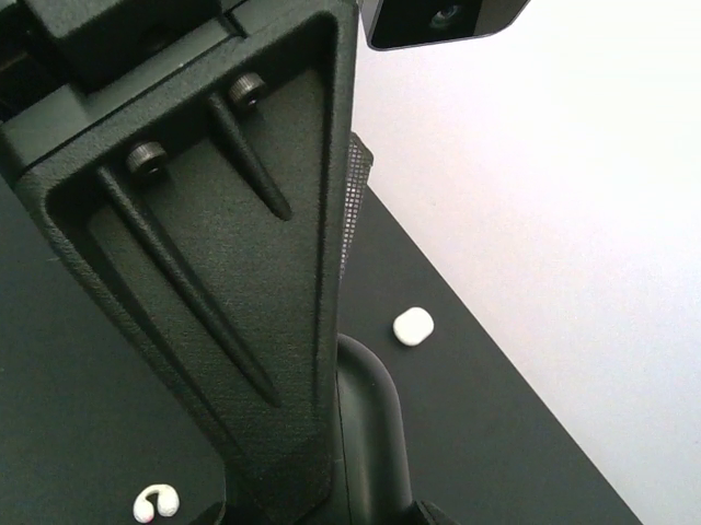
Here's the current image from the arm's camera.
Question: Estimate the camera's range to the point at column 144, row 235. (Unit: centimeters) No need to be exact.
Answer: 8 cm

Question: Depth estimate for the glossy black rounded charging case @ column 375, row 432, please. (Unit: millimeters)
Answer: 101 mm

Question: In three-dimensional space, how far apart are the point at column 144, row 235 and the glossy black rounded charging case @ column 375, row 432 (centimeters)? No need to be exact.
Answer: 6 cm

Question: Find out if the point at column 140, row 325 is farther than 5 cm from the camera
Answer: yes

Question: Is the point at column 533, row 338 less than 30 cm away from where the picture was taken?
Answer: no

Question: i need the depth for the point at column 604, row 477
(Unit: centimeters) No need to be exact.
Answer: 64 cm

